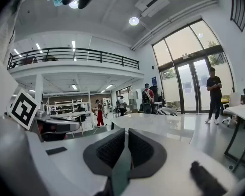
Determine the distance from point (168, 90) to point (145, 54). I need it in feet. 9.2 ft
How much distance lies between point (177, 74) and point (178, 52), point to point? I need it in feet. 4.1 ft
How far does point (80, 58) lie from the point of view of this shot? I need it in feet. 8.6 ft
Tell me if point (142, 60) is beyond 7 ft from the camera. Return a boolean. true
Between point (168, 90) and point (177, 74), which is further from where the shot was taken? point (168, 90)
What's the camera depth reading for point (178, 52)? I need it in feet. 7.8 ft
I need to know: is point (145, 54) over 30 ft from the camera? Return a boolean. false
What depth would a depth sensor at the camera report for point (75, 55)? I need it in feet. 8.2 ft
